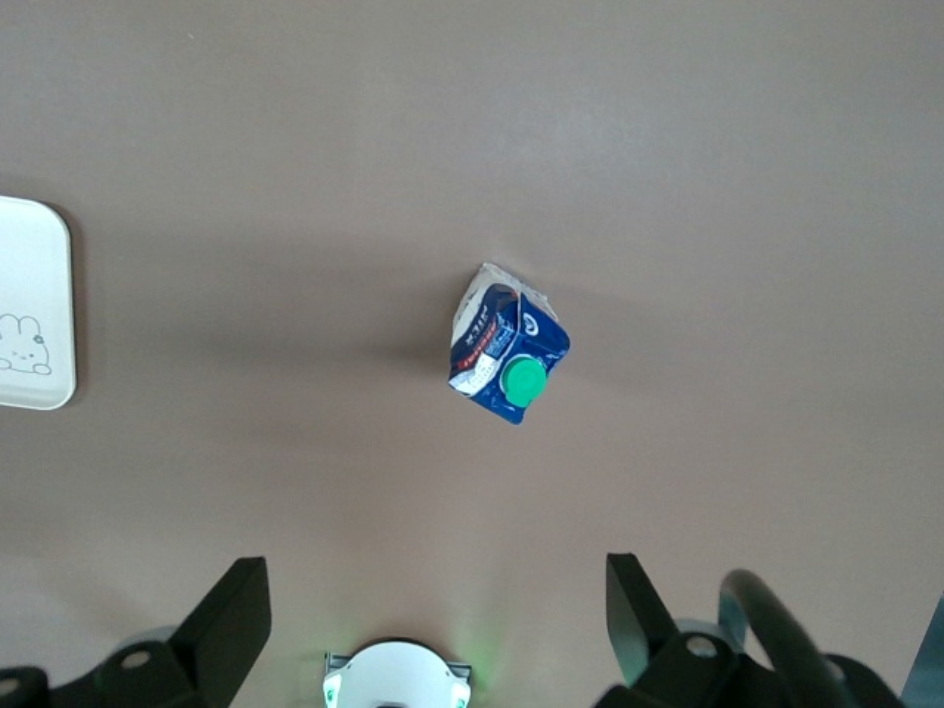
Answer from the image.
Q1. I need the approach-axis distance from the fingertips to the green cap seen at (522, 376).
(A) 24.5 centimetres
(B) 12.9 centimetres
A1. A

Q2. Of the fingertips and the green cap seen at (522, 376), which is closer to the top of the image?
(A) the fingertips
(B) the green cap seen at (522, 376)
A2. B

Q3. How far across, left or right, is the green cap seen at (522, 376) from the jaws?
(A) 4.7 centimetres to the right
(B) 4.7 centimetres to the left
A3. A

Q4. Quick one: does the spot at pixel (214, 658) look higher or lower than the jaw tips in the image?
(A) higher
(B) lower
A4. B

